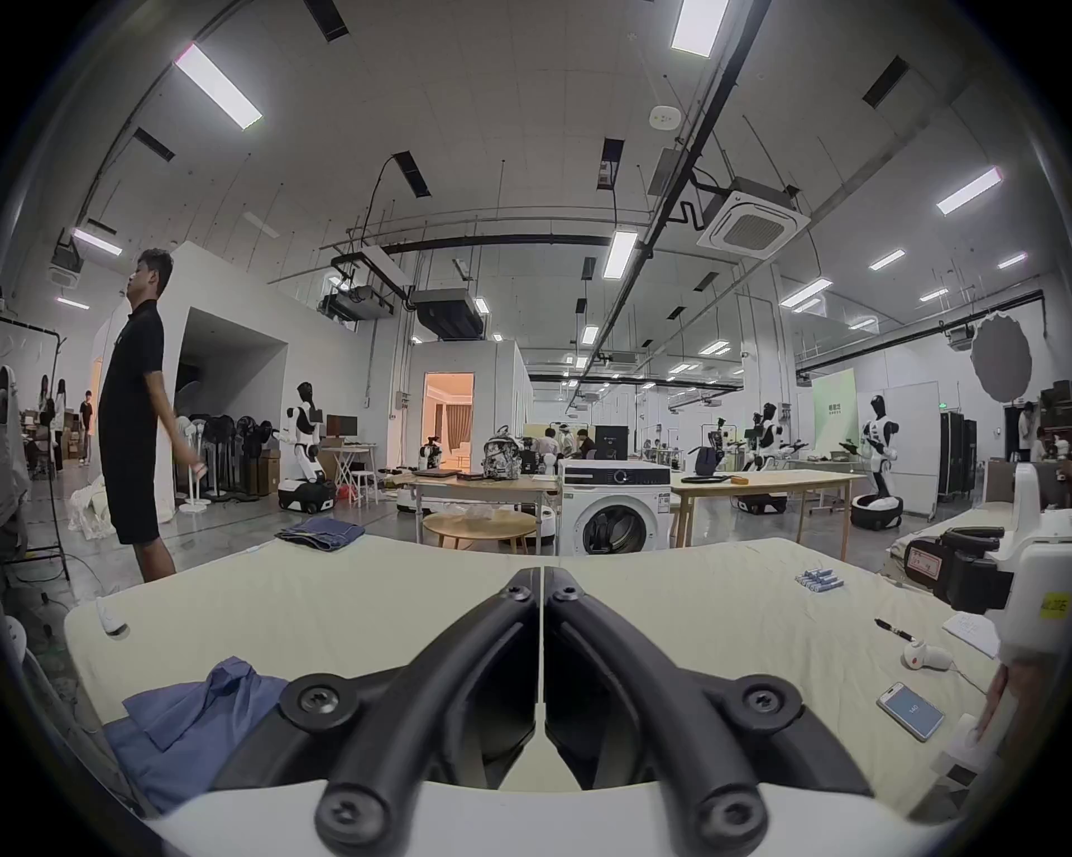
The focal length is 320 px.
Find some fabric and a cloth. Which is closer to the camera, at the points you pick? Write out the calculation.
Fabric: at (459, 415), depth ≈ 692.3 cm
Cloth: at (325, 534), depth ≈ 92.7 cm
Compare the depths: 92.7 < 692.3
Closer: cloth
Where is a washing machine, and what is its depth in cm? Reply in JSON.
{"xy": [612, 504], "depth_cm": 160.3}
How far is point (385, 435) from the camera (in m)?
5.88
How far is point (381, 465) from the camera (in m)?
5.86
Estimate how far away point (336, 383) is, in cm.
520.6
